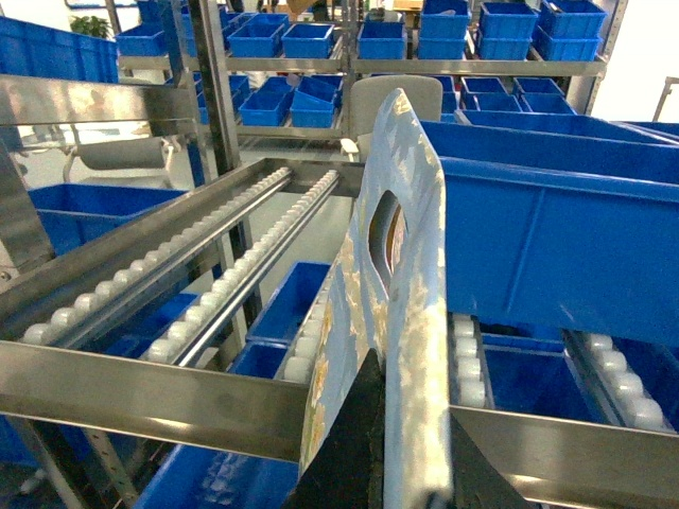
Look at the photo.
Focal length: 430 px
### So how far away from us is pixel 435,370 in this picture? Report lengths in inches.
The depth is 2.8 inches.

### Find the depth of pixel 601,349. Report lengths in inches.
Approximately 18.6 inches.

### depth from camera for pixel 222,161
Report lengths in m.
Estimated at 1.069 meters.

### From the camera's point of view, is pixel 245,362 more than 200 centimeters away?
no

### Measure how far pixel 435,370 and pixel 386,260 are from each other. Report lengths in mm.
Straight line: 54 millimeters.

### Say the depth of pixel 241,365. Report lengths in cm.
Its depth is about 103.1 centimeters.

